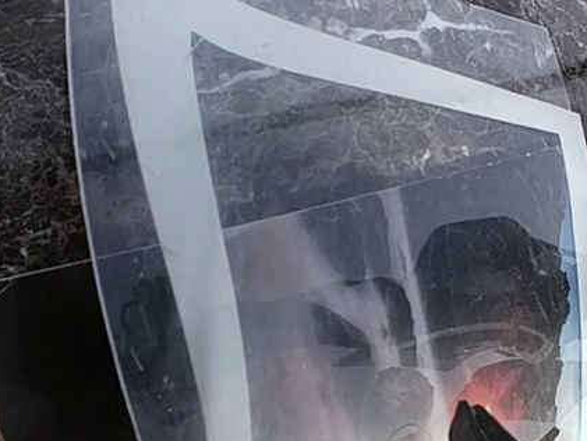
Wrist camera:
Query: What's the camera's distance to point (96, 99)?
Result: 16.3 cm.
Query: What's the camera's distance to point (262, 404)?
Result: 17.9 cm.
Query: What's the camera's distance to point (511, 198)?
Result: 28.7 cm.
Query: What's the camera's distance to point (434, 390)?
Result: 22.8 cm.
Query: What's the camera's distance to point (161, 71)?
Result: 17.7 cm.
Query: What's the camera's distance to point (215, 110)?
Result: 18.8 cm.
